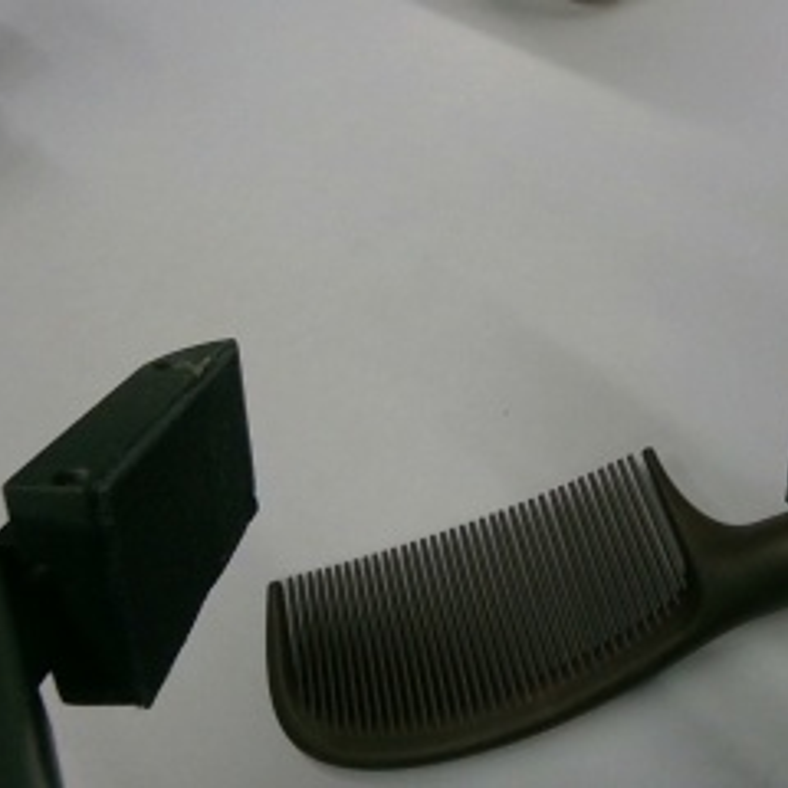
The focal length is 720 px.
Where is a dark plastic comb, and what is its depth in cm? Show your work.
Position in the image: (451, 641)
Edge pixels: (517, 507), (587, 705)
Size in pixels = √((587 − 517)² + (705 − 507)²) = 210 px
Actual size ≈ 4.9 cm
Distance = focal length × actual size ÷ size in pixels = 720 × 4.9 ÷ 210 = 16.8 cm
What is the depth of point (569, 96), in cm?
24.6
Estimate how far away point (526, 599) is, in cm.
16.7
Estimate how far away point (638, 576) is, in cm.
16.2
